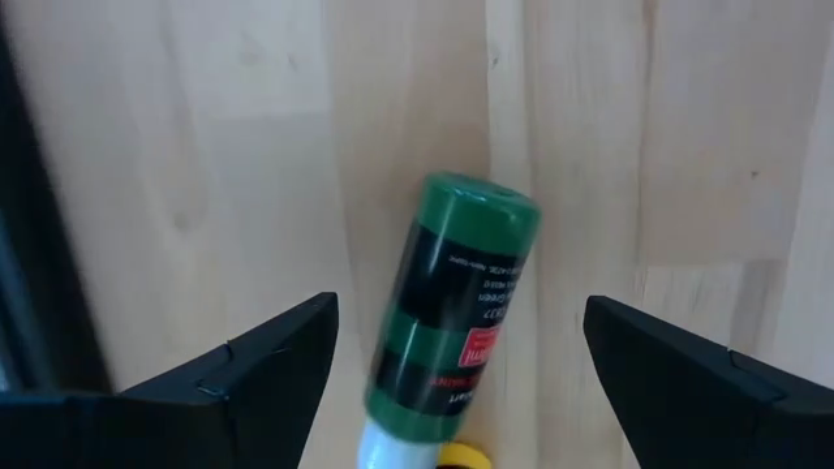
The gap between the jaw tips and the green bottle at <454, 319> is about 3 millimetres.
